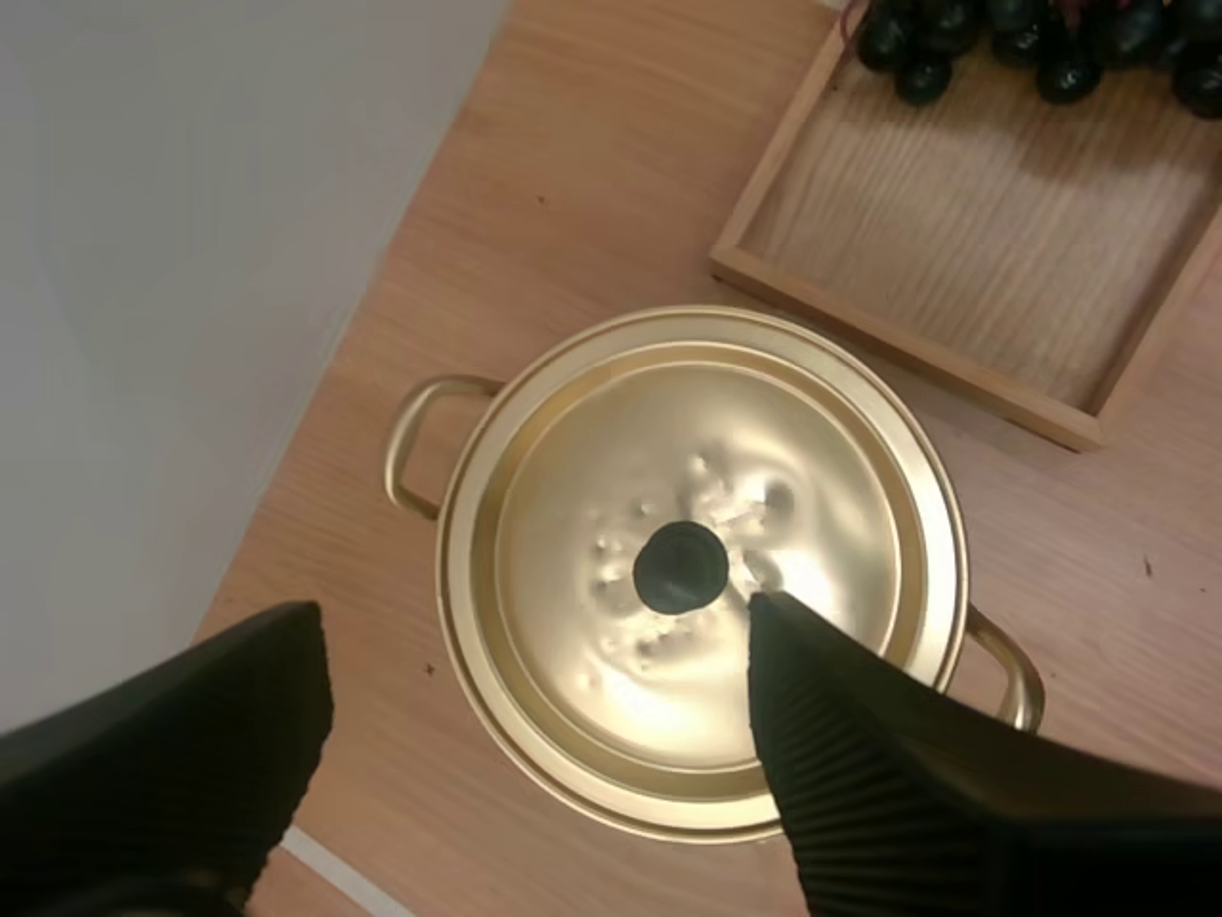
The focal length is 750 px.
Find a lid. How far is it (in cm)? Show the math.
Location: (694, 457)
Edge pixels: (493, 732), (893, 395)
Size in pixels = √((893 - 493)² + (732 - 395)²) = 523 px
Real size ≈ 17.2 cm
Depth = focal length · real size / size in pixels = 750 · 17.2 / 523 = 24.7 cm
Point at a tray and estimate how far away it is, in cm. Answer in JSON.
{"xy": [1012, 243], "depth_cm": 28.4}
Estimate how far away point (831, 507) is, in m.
0.23
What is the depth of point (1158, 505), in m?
0.28
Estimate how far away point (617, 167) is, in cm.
33.0
